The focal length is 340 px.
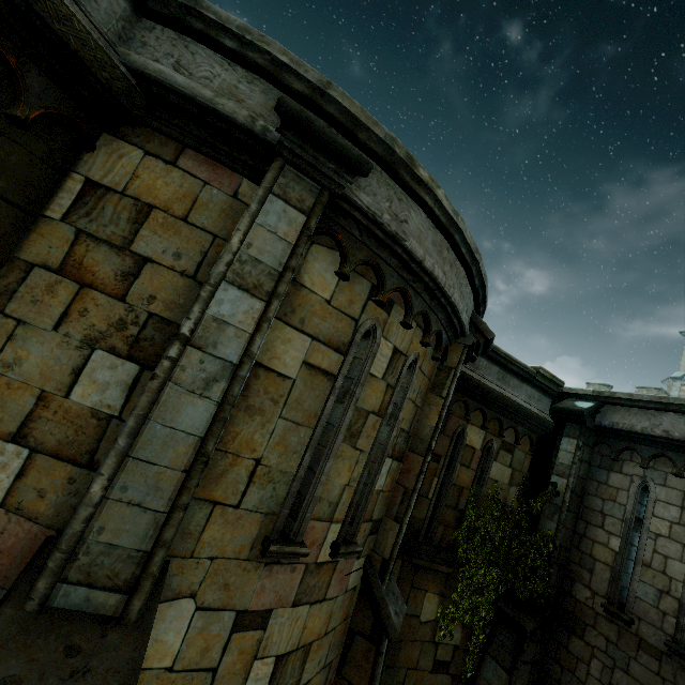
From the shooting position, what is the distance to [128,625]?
2.46 metres

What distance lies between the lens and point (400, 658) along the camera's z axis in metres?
6.51

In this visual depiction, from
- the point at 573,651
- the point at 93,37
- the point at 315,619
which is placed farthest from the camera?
the point at 573,651

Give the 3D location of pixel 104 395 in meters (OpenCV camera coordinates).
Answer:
(-1.93, 0.43, 2.77)

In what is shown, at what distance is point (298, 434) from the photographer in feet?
11.4

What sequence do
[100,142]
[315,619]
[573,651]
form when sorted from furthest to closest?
[573,651] > [315,619] > [100,142]

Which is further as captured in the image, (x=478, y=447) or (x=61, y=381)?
(x=478, y=447)

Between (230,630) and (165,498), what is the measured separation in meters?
1.60

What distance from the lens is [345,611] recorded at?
4570mm

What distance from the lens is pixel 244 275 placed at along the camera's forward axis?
9.53 ft

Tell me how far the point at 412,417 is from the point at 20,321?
14.9ft

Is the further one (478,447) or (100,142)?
(478,447)

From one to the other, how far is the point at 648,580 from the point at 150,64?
405 inches

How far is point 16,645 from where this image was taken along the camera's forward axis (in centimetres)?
212

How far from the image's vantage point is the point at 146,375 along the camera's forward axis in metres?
2.87

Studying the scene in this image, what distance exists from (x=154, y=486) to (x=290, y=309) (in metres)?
1.86

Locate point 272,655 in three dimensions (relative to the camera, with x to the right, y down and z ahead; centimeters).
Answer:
(-71, 317, 347)

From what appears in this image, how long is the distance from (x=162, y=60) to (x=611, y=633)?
419 inches

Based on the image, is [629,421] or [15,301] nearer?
[15,301]

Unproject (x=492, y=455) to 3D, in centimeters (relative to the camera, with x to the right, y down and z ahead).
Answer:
(346, 260, 788)

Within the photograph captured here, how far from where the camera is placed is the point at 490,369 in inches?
308

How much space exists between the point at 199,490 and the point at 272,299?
5.90 ft

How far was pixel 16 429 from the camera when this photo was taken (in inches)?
103
